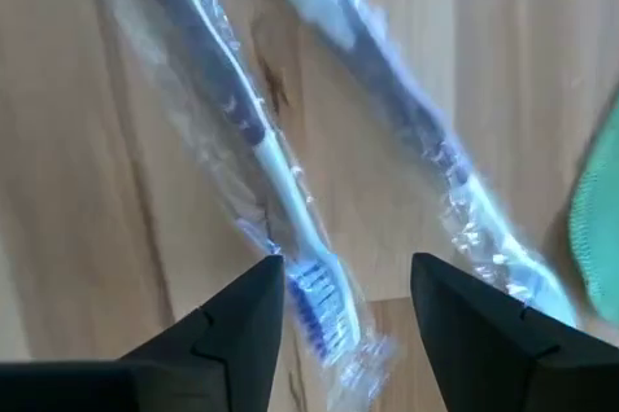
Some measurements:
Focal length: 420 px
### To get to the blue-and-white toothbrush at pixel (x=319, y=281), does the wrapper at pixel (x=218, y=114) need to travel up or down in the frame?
Down

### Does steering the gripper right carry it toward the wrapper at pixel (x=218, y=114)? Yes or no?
No

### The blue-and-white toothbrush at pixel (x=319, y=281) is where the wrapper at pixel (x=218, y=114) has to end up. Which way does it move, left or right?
Right

